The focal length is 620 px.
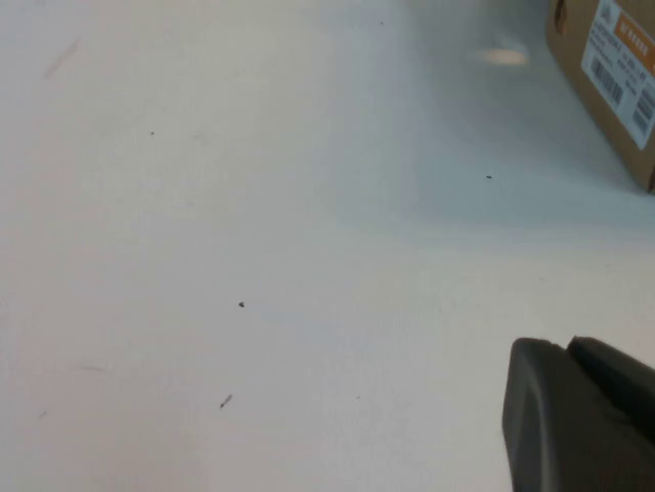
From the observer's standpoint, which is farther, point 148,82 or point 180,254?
point 148,82

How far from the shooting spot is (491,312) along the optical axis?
11.28 inches

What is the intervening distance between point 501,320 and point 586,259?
0.065 meters

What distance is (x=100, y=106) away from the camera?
410 millimetres

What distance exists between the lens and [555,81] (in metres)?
0.451

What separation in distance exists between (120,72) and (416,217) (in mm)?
250

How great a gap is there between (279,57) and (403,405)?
31.0cm

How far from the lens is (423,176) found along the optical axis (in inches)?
14.25

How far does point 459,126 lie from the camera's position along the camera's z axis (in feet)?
1.323

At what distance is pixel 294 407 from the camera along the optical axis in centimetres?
24.7

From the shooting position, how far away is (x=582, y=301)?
0.959 feet

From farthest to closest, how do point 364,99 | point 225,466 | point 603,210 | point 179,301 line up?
point 364,99
point 603,210
point 179,301
point 225,466

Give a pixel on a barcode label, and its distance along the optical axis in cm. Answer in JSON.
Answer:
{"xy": [620, 68], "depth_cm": 39.2}

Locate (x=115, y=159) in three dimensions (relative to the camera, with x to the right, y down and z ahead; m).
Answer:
(-0.123, -0.059, 0.367)

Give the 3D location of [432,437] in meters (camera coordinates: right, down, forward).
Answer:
(0.041, 0.068, 0.239)

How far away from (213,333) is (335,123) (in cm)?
18.6

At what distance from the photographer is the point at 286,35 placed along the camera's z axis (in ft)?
1.630

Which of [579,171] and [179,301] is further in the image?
[579,171]
